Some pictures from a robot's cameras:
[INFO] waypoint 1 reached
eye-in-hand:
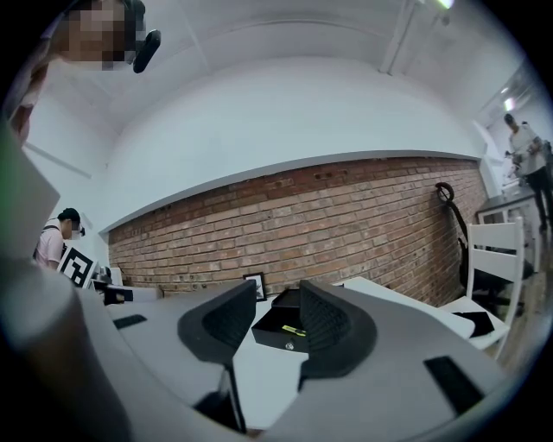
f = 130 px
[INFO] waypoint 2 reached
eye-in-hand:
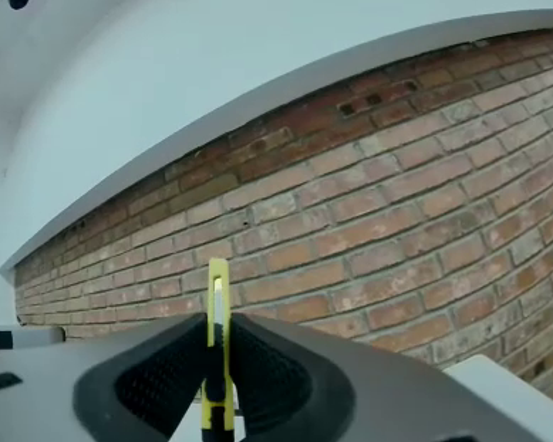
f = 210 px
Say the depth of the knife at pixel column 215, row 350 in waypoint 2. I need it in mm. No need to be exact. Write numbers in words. one hundred two millimetres
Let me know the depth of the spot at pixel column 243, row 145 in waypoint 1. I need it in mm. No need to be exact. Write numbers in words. six hundred eighty-three millimetres
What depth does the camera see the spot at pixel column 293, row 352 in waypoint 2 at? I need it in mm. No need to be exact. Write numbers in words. seventy-two millimetres
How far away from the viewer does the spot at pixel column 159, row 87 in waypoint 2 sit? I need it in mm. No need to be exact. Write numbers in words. five hundred one millimetres
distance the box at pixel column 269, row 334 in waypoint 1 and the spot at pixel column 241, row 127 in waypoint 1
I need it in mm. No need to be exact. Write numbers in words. one thousand eleven millimetres
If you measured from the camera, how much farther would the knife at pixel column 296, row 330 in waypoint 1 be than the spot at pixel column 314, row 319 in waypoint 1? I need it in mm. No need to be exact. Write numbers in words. two hundred thirty-eight millimetres
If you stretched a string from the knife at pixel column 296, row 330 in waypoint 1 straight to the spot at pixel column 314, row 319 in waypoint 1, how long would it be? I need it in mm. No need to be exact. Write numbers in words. three hundred fifty-five millimetres
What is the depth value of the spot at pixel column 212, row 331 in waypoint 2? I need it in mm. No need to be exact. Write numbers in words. one hundred four millimetres
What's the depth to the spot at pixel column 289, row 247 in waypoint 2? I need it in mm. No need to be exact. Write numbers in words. four hundred eighty-seven millimetres
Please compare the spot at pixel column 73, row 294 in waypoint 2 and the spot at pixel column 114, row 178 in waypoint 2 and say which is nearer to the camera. the spot at pixel column 114, row 178 in waypoint 2
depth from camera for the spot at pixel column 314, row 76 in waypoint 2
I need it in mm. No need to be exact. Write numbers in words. four hundred thirty-nine millimetres
